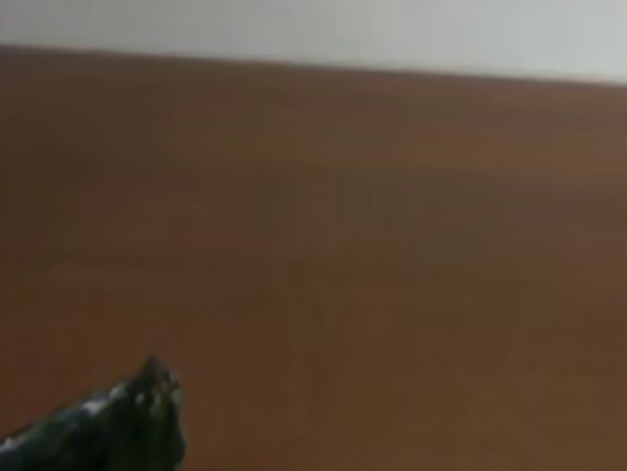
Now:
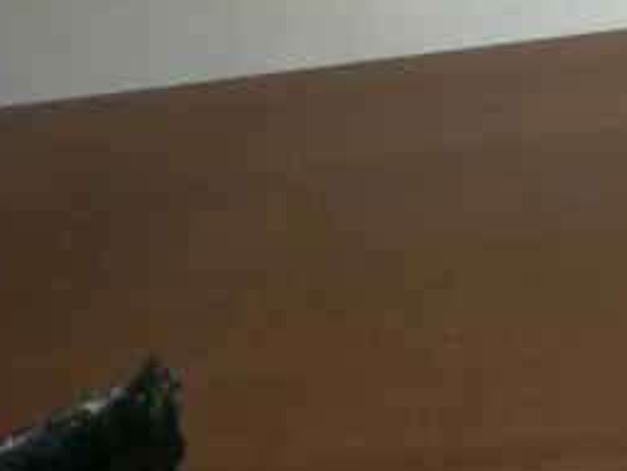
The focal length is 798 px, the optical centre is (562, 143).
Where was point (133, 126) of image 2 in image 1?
[57, 87]
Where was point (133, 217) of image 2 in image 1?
[44, 182]
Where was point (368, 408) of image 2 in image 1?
[259, 417]
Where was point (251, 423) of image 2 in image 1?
hidden
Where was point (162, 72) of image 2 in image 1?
[98, 37]
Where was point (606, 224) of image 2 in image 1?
[517, 272]
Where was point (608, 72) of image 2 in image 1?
[543, 123]
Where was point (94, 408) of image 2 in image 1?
on the gripper
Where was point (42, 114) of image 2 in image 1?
out of view
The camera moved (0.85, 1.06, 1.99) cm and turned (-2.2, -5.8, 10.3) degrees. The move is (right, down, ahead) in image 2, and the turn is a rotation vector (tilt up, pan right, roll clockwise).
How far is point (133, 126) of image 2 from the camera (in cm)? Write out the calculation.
Same point in image 1: (57, 87)
Lens distortion: small
Corrected for the turn = (57, 87) rotated by (2.2, 5.8, -10.3) degrees = (158, 140)
Shift in x = 158 - 133 = 25 px
Pixels from centre = 158 - 562 = -404 px
Depth = (focal length * move right - pixels from centre * move ahead) / shift = (798 * 0.85 - (-404) * 1.99) / 25 = (678.3 - (-803.96)) / 25 = 1482.26 / 25 = 59.3 cm
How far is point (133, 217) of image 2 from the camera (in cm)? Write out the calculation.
Same point in image 1: (44, 182)
Lens distortion: too large to triangulate
Depth: about 48.1 cm
